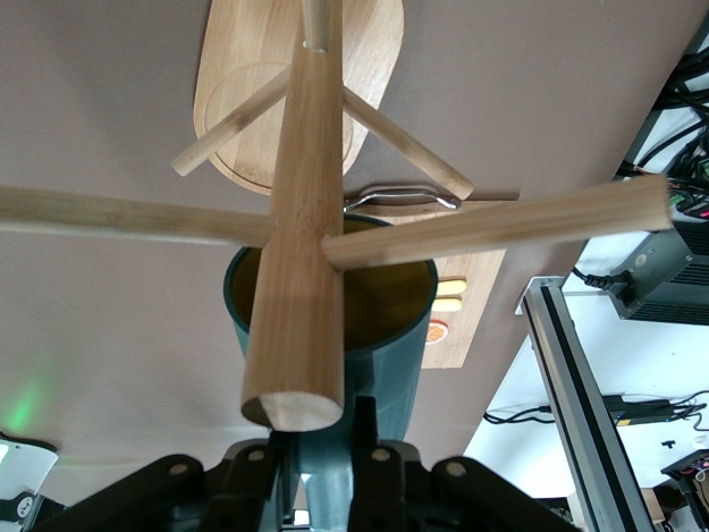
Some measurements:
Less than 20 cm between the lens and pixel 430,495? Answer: Yes
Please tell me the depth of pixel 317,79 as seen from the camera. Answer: About 17 cm
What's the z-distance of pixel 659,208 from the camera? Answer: About 7 cm
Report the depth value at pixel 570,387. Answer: About 45 cm
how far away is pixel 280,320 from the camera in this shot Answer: About 10 cm
